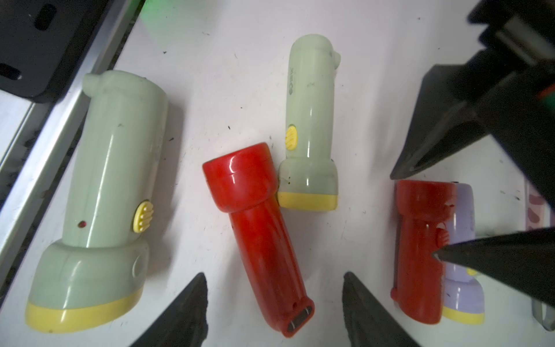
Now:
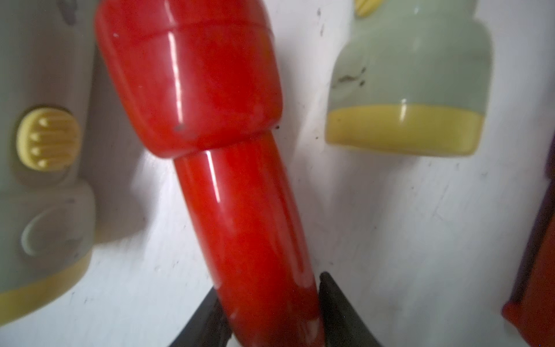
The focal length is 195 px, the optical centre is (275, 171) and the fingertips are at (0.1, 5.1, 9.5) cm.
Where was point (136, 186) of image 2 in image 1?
[166, 238]
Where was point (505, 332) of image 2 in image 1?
[394, 307]
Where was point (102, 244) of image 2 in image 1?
[148, 276]
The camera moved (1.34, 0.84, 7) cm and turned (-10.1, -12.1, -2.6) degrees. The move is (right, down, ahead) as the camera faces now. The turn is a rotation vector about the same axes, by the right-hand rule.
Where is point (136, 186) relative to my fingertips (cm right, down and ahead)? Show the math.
In image 1: (166, 238)
Lens distortion: small
Corrected for the turn = (166, 238) rotated by (10.1, 12.1, 2.6) degrees = (216, 194)
Disparity in x = 216 − 136 = 80 px
Pixels from centre = 216 − 275 = -59 px
Depth = (focal length × move right − pixels from centre × move ahead) / disparity = (195 × 1.34 − (-59) × 7) / 80 = (261.3 − (-413)) / 80 = 674.3 / 80 = 8.4 cm
Right of the camera = (x − centre x) × depth / focal length = (136 − 275) × 8.4 / 195 = -6.0 cm
Down from the camera = (y − centre y) × depth / focal length = (186 − 171) × 8.4 / 195 = 0.6 cm
Offset = (right, down, depth) − fingertips = (-6.0, 0.6, 8.4) − (0.1, 5.1, 9.5) = (-6.1, -4.5, -1.1) cm
Would the fingertips close on that exact spot? no
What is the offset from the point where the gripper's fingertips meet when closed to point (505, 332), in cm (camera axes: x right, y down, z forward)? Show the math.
In image 1: (394, 307)
Lens distortion: small
Corrected for the turn = (394, 307) rotated by (10.1, 12.1, 2.6) degrees = (435, 284)
Disparity in x = 435 − 505 = -70 px
Pixels from centre = 435 − 275 = 160 px
Depth = (focal length × move right − pixels from centre × move ahead) / disparity = (195 × 1.34 − 160 × 7) / (-70) = (261.3 − 1120) / (-70) = -858.7 / (-70) = 12.3 cm
Right of the camera ≈ 14.5 cm
Down from the camera ≈ 9.5 cm
Offset = (right, down, depth) − fingertips = (14.5, 9.5, 12.3) − (0.1, 5.1, 9.5) = (14.4, 4.4, 2.8) cm
Would the fingertips close on that exact spot? no
